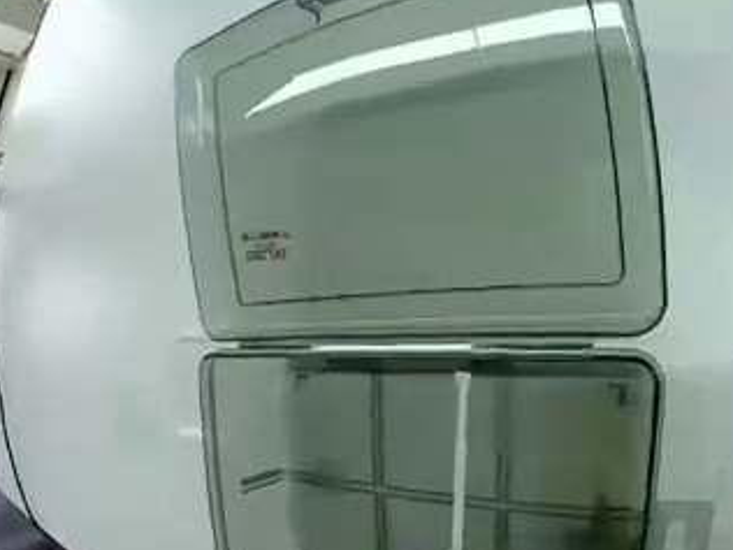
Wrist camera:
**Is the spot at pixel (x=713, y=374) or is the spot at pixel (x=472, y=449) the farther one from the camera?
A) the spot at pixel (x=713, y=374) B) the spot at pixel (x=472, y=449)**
B

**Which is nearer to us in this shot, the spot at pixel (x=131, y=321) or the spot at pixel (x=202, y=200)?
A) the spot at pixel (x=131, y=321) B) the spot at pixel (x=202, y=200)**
B

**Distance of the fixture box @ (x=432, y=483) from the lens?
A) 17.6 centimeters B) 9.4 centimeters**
A

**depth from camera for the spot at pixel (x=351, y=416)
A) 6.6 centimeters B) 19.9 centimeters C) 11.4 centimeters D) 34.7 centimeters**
B

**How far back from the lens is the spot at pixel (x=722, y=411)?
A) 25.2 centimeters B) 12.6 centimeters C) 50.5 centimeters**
B

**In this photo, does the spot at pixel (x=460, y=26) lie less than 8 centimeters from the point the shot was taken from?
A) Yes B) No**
B

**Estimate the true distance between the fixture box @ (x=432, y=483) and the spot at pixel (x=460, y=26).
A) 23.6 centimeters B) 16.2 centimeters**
B

